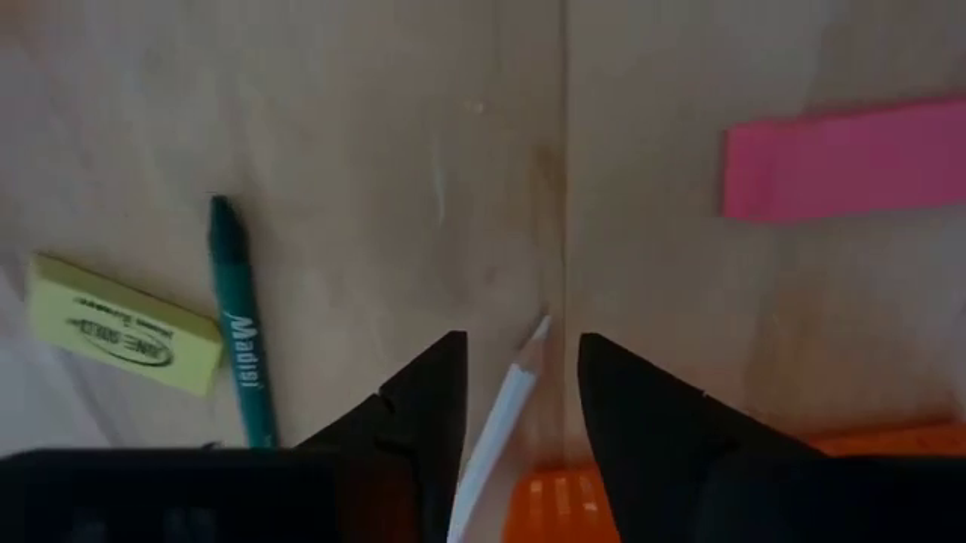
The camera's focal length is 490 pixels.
> If a person looks straight into the lens, is the pink eraser seen at column 846, row 159 on their left side relative to the green crayon?
yes
> Printing this photo line by line beginning at the top, would the pink eraser seen at column 846, row 159 start printing later than the green crayon?
no
> Going straight to the yellow eraser seen at column 123, row 326 from the pink eraser seen at column 846, row 159, does the wrist move toward the image's right or left side?
left
> As a diptych made by cutting this image in two, which panel omits the yellow eraser seen at column 123, row 326, right or left?
right
> If someone wants the gripper to back off from the green crayon, which way, right or left, should they move it in the camera's view?
right
